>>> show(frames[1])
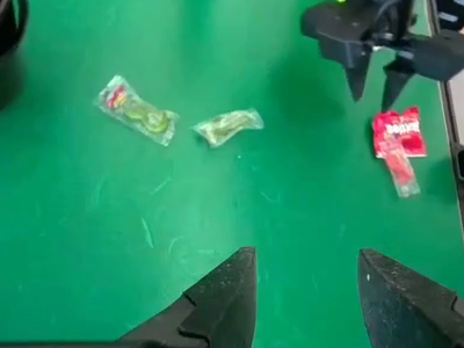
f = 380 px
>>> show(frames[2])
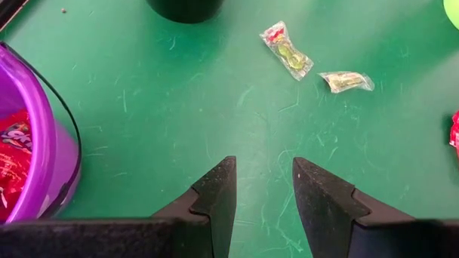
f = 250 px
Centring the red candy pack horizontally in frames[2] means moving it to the right.
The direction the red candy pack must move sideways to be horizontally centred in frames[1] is left.
